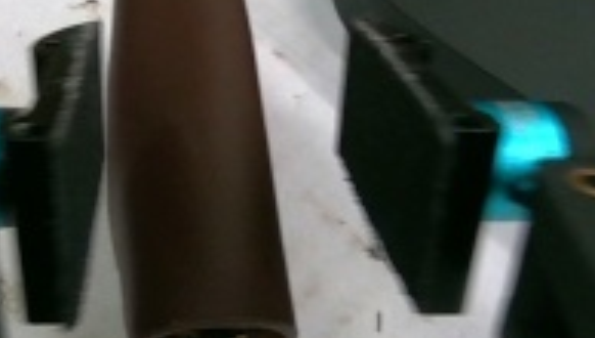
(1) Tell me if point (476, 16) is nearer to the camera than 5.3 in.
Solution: Nope.
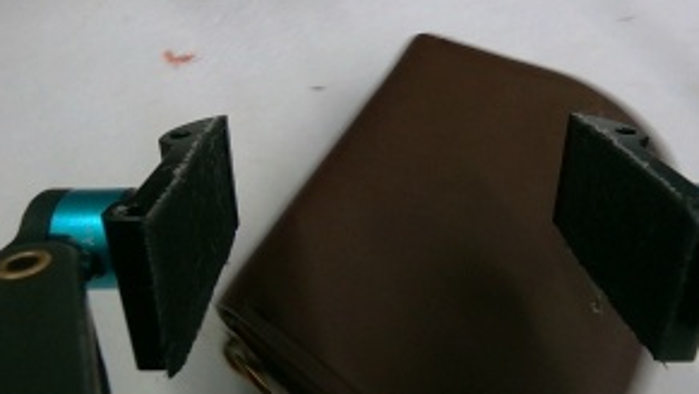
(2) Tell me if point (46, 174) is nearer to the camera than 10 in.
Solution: Yep.
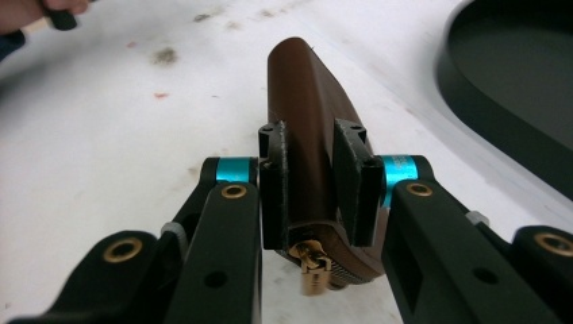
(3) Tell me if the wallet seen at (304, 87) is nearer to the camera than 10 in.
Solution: Yep.
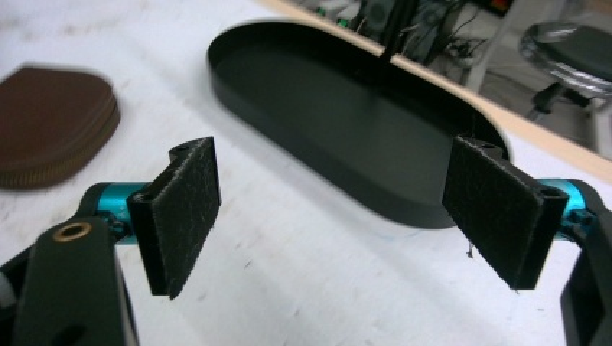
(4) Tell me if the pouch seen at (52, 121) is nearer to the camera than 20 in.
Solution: Yep.
